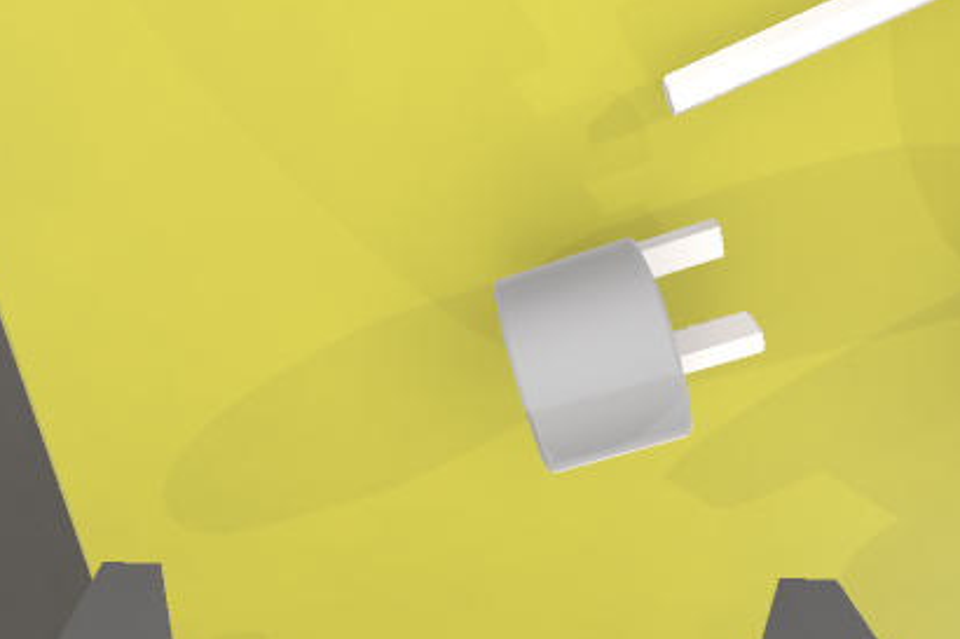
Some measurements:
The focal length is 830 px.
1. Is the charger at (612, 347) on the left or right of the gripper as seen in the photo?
The answer is right.
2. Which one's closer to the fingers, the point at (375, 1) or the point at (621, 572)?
My pick is the point at (621, 572).
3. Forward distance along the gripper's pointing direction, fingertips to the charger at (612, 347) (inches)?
Estimated 0.5 inches.
